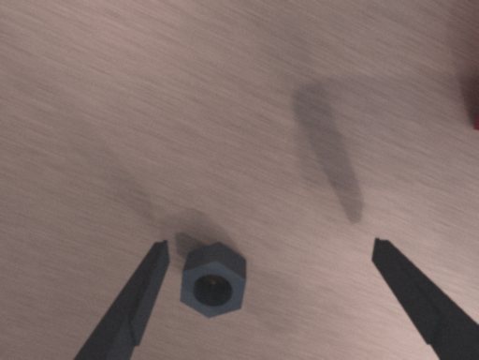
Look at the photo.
distance, fingertips to the nut at (x=210, y=292): 3.5 centimeters
the surface at (x=450, y=149) left/right of gripper: right
tip-to-surface at (x=16, y=155) offset: left by 9.9 centimeters, up by 3.5 centimeters and forward by 1.1 centimeters
up/down move to align with the surface at (x=457, y=286) (tool frame): down by 2.5 centimeters
axial distance tip to the surface at (x=457, y=286): 0.8 centimeters
end effector approach offset of the surface at (x=450, y=149): 0.9 centimeters
TCP lateral offset to the surface at (x=457, y=286): right by 8.6 centimeters
Cam-frame TCP up/down to face the surface at (x=450, y=149): up
